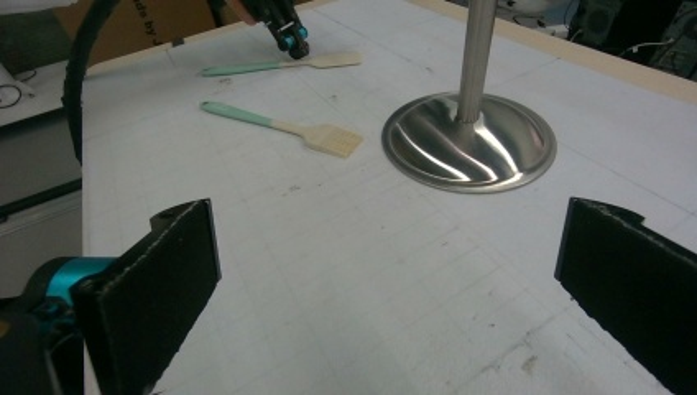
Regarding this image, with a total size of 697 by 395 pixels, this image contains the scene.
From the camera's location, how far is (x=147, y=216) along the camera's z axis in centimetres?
28.8

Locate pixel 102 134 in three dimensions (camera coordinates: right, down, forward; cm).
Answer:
(-27.1, -6.9, 39.1)

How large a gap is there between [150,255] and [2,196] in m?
1.811

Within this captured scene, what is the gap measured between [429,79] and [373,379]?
0.321 meters

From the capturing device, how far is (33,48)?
6.906 ft

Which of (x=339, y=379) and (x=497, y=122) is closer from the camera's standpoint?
(x=339, y=379)

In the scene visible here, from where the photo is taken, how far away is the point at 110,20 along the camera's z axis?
1561 millimetres

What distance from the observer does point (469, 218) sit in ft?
0.829

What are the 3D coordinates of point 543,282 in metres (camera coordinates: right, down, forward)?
(0.116, 0.051, 0.212)

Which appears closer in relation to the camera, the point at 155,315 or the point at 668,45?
the point at 155,315

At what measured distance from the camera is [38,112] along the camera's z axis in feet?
5.487

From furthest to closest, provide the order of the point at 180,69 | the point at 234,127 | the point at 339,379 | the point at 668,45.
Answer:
the point at 668,45 > the point at 180,69 > the point at 234,127 > the point at 339,379

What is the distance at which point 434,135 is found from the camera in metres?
0.313

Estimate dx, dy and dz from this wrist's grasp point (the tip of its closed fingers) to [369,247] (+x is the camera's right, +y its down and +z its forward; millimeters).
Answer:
(5, 28, 132)

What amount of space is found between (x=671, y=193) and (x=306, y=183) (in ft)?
0.871

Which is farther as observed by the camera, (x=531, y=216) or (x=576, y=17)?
(x=576, y=17)

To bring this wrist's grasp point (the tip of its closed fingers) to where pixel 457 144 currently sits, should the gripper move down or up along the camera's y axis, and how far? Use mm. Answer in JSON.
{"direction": "up", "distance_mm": 51}

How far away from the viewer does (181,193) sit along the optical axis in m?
0.305

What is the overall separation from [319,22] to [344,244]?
44.6cm

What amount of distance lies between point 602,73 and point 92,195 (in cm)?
51.7

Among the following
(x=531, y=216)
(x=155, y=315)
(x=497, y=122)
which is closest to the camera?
(x=155, y=315)

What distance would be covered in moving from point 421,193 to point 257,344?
0.156m

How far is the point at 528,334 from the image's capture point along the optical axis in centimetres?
19.1

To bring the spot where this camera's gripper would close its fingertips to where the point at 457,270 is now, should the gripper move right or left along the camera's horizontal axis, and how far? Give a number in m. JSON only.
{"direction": "right", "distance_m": 0.060}

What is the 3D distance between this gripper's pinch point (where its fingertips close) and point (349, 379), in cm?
11.5

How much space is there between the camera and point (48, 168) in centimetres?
145.0

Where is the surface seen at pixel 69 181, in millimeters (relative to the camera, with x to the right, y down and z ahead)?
(-1075, -56, 1367)
